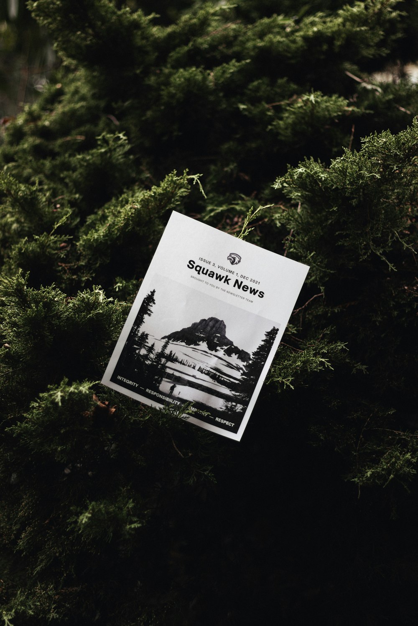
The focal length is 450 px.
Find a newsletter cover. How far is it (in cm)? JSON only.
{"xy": [205, 325], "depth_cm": 66.6}
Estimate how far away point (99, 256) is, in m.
0.85
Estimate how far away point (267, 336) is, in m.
0.67
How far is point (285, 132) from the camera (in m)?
0.92
